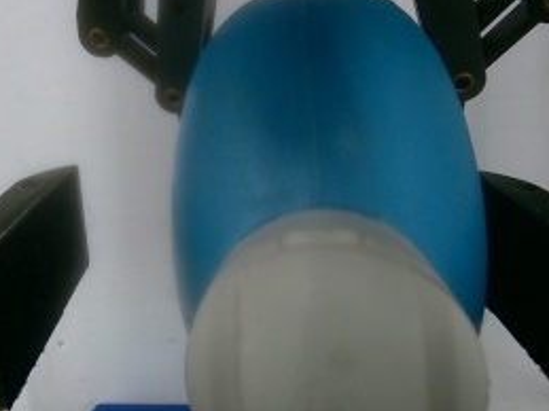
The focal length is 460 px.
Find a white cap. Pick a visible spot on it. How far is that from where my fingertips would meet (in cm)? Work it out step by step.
Where the fingertips would meet: at (262, 206), depth: about 11.4 cm
White cap: at (333, 340), depth: about 3.7 cm
Ahead = object depth - fingertip depth = 3.7 - 11.4 = -7.7 cm
Right of the fingertips: about -0.1 cm
Down from the fingertips: about 0.6 cm
Total distance = sqrt(ahead^2 + right^2 + down^2) = sqrt((-7.7)^2 + (-0.1)^2 + 0.6^2) = 7.7 cm
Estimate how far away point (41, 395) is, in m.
0.411
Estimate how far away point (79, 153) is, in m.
0.382
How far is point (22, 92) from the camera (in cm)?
38.3
